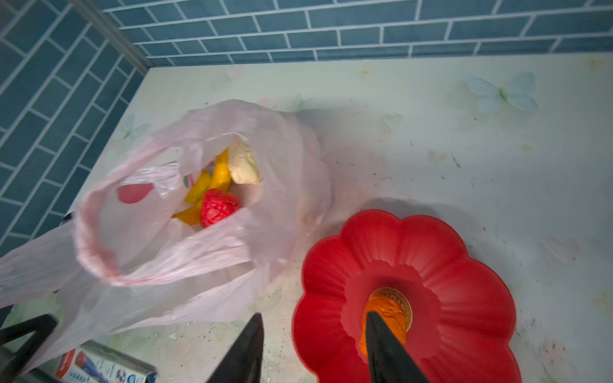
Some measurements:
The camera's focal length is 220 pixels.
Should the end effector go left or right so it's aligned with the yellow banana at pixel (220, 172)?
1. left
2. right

1.

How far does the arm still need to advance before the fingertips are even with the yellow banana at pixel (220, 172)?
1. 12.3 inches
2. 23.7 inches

1.

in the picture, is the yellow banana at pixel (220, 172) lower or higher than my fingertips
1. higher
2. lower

1.

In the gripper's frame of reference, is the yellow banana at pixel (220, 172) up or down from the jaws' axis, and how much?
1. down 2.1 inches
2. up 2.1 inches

1.

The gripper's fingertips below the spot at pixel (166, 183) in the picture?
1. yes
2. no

1.

